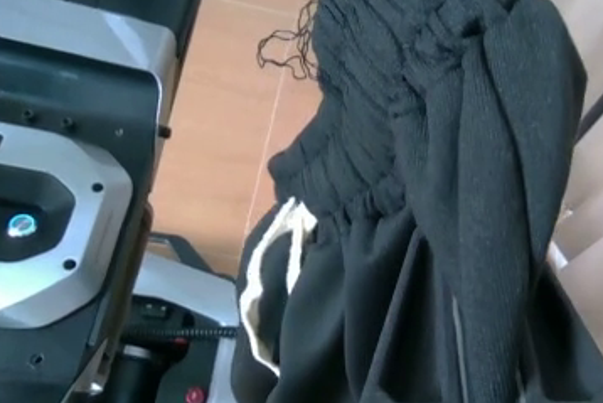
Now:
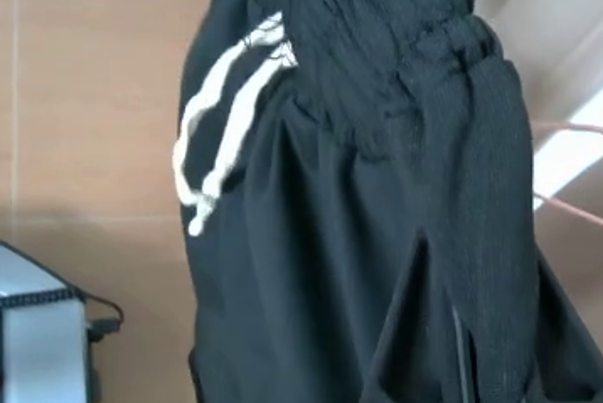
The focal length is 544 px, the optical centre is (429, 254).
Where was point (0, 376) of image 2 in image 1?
[205, 396]
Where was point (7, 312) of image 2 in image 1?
[222, 340]
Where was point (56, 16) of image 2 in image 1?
[309, 90]
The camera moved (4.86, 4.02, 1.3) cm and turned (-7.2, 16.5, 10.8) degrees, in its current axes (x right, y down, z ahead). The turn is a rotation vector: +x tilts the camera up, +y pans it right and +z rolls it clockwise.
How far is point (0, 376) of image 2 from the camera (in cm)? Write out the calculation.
Match in image 1: (205, 396)
Lens distortion: too large to triangulate
Depth ≈ 76.8 cm
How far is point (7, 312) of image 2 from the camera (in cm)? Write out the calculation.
Match in image 1: (222, 340)
Lens distortion: too large to triangulate
Depth ≈ 79.7 cm
